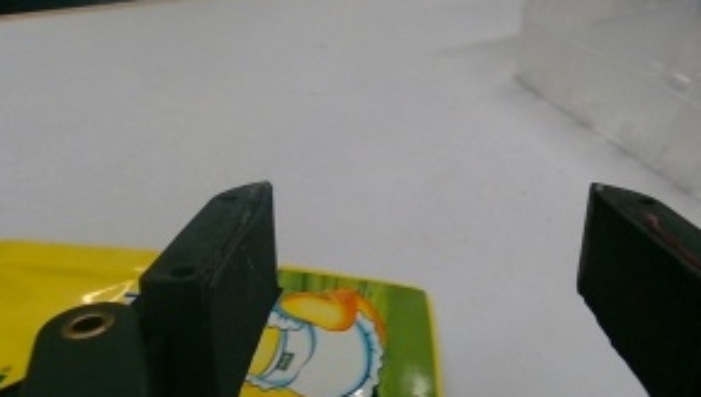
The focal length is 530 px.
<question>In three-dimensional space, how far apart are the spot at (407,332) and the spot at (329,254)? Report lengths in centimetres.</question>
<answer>~6.0 centimetres</answer>
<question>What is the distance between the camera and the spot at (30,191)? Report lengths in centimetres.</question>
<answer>~27.1 centimetres</answer>
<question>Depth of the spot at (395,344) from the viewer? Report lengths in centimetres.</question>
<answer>~20.0 centimetres</answer>
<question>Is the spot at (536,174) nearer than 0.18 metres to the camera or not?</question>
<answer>no</answer>
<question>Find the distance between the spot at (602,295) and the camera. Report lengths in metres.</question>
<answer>~0.091 metres</answer>
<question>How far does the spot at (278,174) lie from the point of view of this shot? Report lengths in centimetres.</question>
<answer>~29.1 centimetres</answer>
